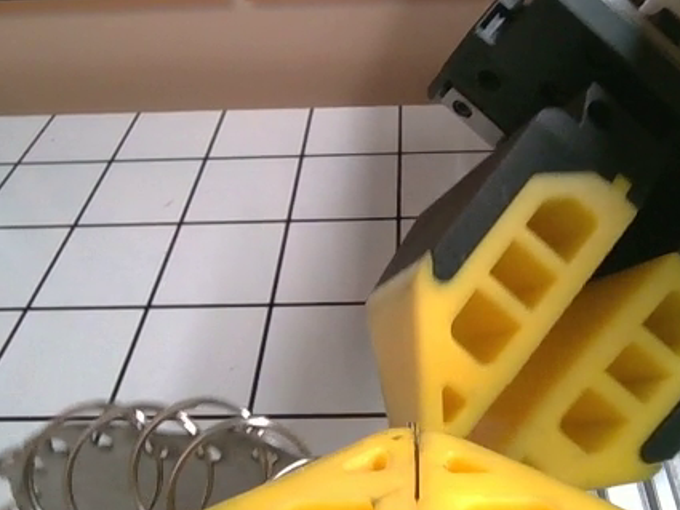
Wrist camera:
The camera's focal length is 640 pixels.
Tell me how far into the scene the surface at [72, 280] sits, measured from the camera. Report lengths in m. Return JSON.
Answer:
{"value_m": 0.555}
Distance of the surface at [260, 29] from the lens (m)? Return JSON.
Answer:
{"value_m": 0.727}
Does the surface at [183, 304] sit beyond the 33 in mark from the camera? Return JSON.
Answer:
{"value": false}
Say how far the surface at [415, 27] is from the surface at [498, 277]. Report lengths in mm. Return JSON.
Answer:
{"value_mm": 643}
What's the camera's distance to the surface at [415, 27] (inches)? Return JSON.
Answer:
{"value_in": 27.7}
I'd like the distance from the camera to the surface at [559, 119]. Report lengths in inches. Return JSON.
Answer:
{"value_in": 4.5}
